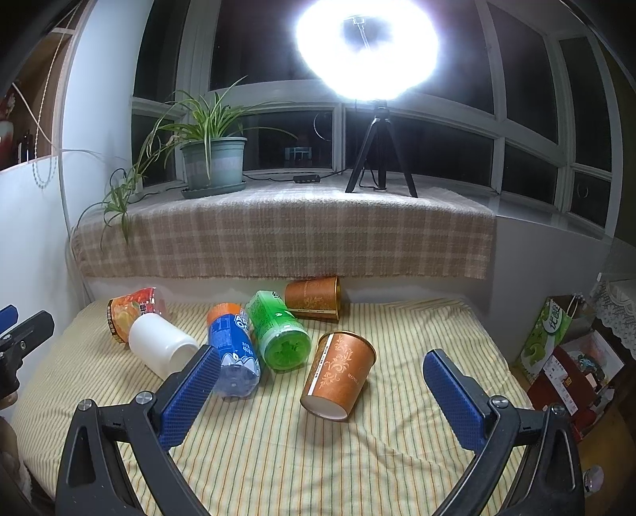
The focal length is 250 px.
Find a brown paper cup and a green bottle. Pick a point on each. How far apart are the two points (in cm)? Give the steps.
Brown paper cup: pixel (338, 377), depth ≈ 22.8 cm
Green bottle: pixel (278, 337), depth ≈ 28.0 cm
Gap across the image ≈ 7.2 cm
Depth gap = 28.0 − 22.8 = 5.2 cm
Distance = √(gap across the image² + depth gap²) = √(7.2² + 5.2²) = 8.9 cm
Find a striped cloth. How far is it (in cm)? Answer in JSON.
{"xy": [278, 457], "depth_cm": 19.3}
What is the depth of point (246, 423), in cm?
22.7
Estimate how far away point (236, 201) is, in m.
0.363
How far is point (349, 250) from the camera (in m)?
0.391
